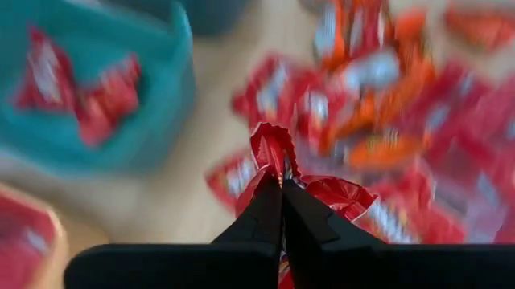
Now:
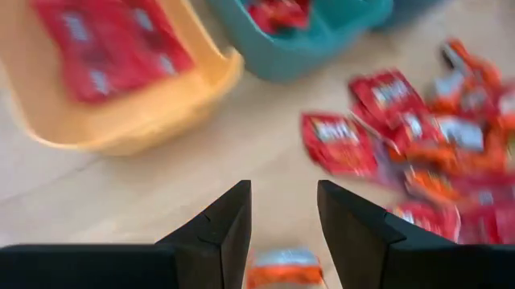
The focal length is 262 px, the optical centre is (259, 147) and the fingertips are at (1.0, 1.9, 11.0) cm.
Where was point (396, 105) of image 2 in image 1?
[287, 97]
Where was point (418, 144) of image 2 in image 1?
[333, 121]
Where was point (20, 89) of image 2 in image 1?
out of view
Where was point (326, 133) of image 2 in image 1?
[234, 185]
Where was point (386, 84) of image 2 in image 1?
[267, 79]
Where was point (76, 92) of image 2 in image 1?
out of view
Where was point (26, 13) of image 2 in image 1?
out of view
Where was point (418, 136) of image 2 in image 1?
[326, 115]
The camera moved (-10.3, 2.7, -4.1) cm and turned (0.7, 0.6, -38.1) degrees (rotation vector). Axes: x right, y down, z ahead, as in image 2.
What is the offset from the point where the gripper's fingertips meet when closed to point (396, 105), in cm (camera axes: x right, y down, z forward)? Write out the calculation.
In image 1: (287, 97)
Lens distortion: small
Corrected for the turn = (287, 97) rotated by (-0.7, -0.6, 38.1) degrees = (308, 127)
Shift in x = 308 − 396 = -88 px
Pixels from centre = 308 − 259 = 49 px
Depth = (focal length × move right − pixels from centre × move ahead) ÷ shift = (262 × (-10.3) − 49 × (-4.1)) ÷ (-88) = (-2698.6 − (-200.9)) ÷ (-88) = -2497.7 ÷ (-88) = 28.4 cm
Right of the camera = (x − centre x) × depth ÷ focal length = (396 − 259) × 28.4 ÷ 262 = 14.9 cm
Down from the camera = (y − centre y) × depth ÷ focal length = (105 − 147) × 28.4 ÷ 262 = -4.6 cm
Offset = (right, down, depth) − fingertips = (14.9, -4.6, 28.4) − (1.0, 1.9, 11.0) = (13.9, -6.5, 17.4) cm
Would the fingertips close on that exact spot? no
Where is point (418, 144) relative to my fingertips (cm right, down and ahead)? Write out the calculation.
In image 1: (333, 121)
Lens distortion: small
Corrected for the turn = (333, 121) rotated by (-0.7, -0.6, 38.1) degrees = (329, 174)
Shift in x = 329 − 418 = -89 px
Pixels from centre = 329 − 259 = 70 px
Depth = (focal length × move right − pixels from centre × move ahead) ÷ shift = (262 × (-10.3) − 70 × (-4.1)) ÷ (-89) = (-2698.6 − (-287)) ÷ (-89) = -2411.6 ÷ (-89) = 27.1 cm
Right of the camera ≈ 16.6 cm
Down from the camera ≈ -0.3 cm
Offset = (right, down, depth) − fingertips = (16.6, -0.3, 27.1) − (1.0, 1.9, 11.0) = (15.6, -2.2, 16.1) cm
Would the fingertips close on that exact spot? no
